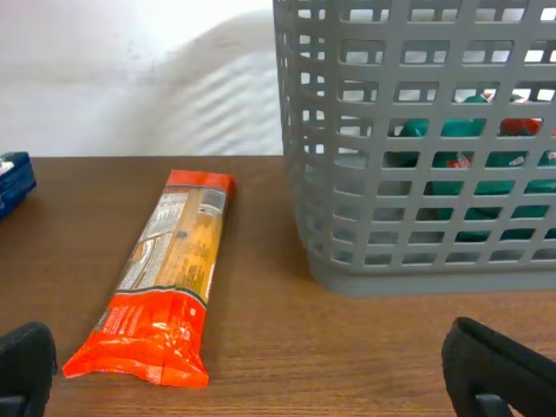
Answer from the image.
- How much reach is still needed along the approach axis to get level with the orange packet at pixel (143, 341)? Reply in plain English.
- Counting only the direction the gripper points, the orange packet at pixel (143, 341) is ahead of the jaw tips by 12.5 centimeters.
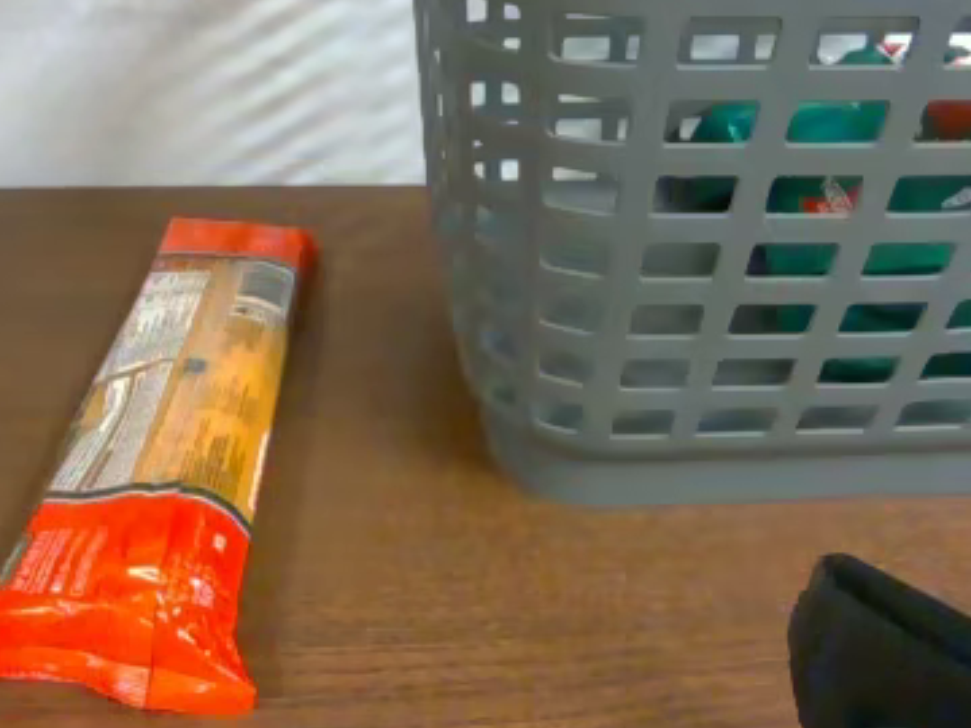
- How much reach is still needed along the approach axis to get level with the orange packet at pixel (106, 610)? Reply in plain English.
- Counting only the direction the gripper points, the orange packet at pixel (106, 610) is ahead of the jaw tips by 12.5 centimeters.
